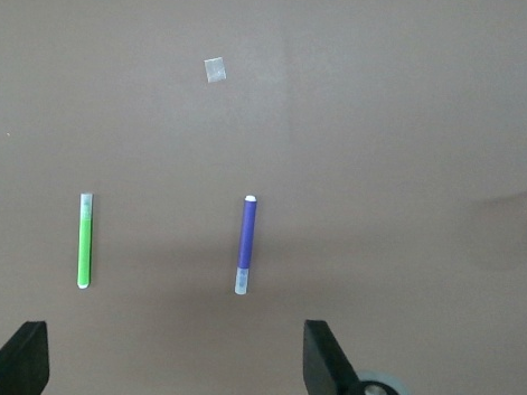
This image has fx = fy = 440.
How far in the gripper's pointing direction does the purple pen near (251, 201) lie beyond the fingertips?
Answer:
41cm
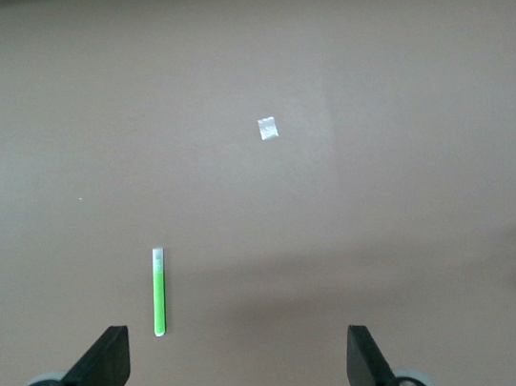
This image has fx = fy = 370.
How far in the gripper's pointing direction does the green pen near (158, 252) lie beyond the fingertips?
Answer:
38cm
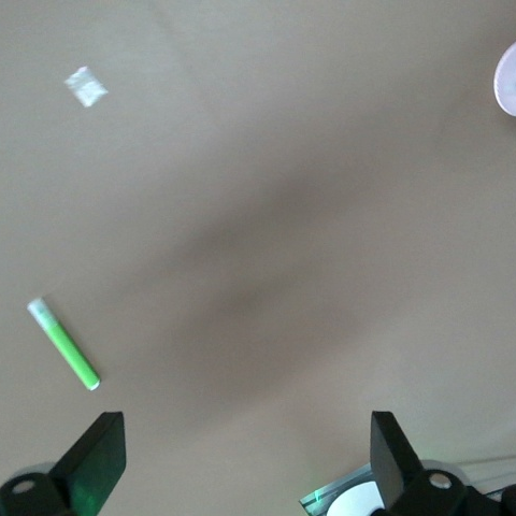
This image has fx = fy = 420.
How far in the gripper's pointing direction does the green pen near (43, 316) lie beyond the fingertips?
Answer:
31cm
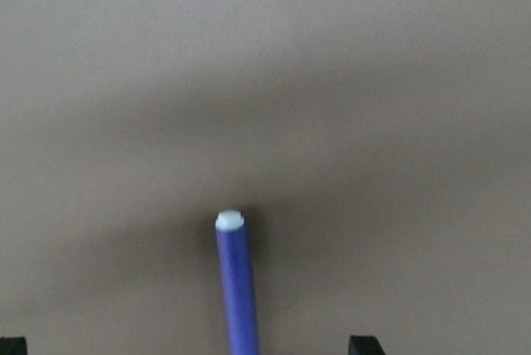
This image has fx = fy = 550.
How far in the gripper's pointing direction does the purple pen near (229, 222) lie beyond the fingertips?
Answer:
12cm
